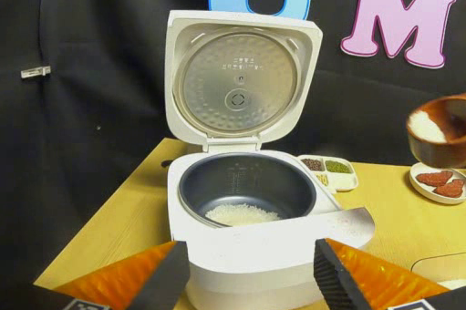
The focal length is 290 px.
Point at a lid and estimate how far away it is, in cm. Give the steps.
Position in the image: (241, 55)
Edges: (164, 77), (308, 86)
Apparent size = √((308 − 164)² + (86 − 77)²) = 144 px
Actual size ≈ 23.3 cm
Distance = focal length × actual size ÷ apparent size = 290 × 23.3 ÷ 144 = 46.9 cm
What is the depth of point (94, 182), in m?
0.916
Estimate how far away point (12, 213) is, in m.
0.634
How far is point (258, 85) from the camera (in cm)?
47.1
